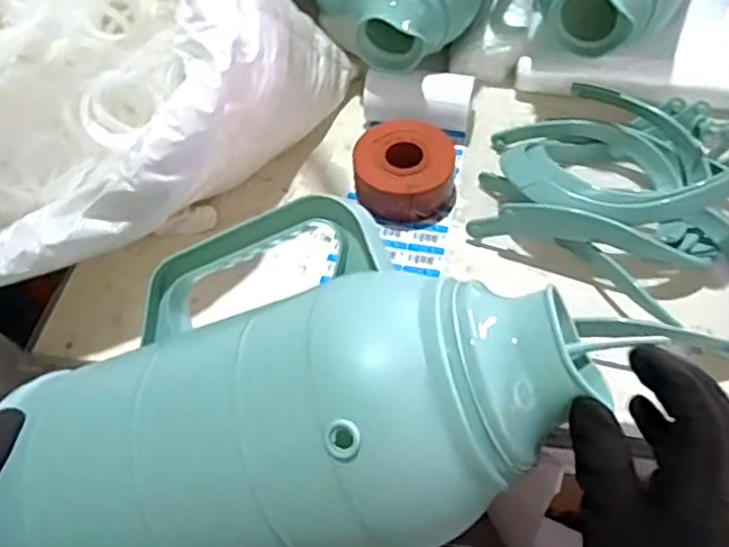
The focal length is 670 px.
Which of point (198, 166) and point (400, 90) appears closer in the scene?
point (198, 166)

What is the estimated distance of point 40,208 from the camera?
526 mm

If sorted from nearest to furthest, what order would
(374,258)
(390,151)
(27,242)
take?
(374,258), (27,242), (390,151)

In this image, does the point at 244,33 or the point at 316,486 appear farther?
the point at 244,33

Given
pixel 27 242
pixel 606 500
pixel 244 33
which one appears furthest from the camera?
pixel 244 33

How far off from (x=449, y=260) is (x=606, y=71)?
27.2cm

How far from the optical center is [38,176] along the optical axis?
1.792ft

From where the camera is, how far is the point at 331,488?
29.9 centimetres

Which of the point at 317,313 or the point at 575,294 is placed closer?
the point at 317,313

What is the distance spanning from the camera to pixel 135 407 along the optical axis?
13.93 inches

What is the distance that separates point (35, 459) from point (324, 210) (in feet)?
0.692

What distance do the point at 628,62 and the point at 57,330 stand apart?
0.619m

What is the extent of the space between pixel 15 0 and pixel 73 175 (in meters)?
0.162

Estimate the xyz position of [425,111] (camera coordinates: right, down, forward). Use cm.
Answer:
(6.3, -16.7, 68.3)

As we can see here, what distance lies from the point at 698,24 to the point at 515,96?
220mm

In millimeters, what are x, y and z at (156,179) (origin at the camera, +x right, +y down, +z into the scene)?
(-155, -71, 503)

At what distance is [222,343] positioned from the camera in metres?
0.353

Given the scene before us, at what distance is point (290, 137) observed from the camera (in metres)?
0.685

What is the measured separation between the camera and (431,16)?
0.660 metres

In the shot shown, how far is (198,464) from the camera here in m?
0.326

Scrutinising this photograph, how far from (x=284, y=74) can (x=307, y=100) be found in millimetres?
60

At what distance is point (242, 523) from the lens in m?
0.325

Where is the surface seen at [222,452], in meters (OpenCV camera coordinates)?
(-0.067, 0.084, 0.319)
